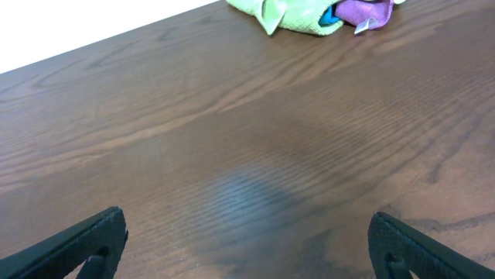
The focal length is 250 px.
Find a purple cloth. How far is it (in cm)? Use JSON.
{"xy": [354, 11], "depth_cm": 35.9}
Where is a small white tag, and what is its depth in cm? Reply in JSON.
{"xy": [370, 22], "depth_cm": 35.6}
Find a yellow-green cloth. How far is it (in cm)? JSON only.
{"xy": [295, 15], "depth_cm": 38.0}
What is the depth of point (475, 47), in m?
0.309
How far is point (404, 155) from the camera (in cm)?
23.5
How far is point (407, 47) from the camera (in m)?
0.332
